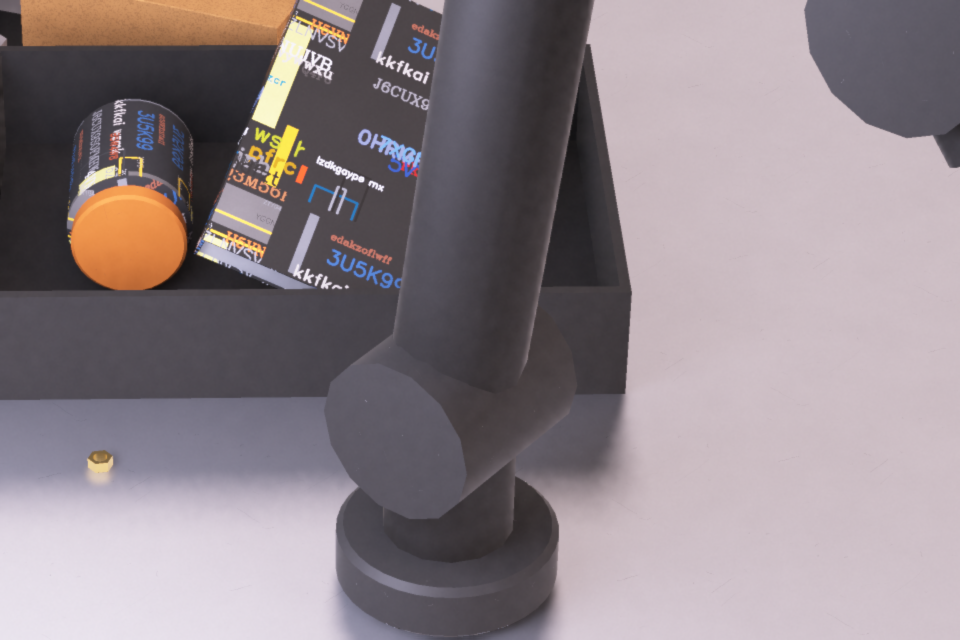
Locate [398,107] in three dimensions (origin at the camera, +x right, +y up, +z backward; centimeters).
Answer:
(-5.1, 13.4, -218.2)

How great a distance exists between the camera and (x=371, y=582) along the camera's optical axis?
6.293 ft

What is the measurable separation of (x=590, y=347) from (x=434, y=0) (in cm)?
50.2

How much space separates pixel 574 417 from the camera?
210.0cm

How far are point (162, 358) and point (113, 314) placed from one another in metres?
0.043

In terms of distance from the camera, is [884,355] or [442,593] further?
[884,355]

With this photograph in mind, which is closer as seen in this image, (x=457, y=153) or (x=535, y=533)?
(x=457, y=153)

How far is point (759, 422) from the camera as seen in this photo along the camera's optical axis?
2102 mm

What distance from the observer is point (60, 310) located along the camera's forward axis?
206.3 centimetres

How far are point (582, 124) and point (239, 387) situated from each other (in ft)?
1.140

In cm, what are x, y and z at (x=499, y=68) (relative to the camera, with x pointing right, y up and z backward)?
(1.0, 12.5, -172.5)

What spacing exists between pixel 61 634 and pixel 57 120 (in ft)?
1.697

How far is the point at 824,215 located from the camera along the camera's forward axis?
2298mm

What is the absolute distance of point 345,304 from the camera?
81.60 inches

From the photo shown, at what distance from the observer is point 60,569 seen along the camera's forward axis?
6.445 feet

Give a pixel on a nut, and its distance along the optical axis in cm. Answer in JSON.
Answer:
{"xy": [100, 461], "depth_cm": 203.8}

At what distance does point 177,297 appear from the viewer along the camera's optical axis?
2063 millimetres
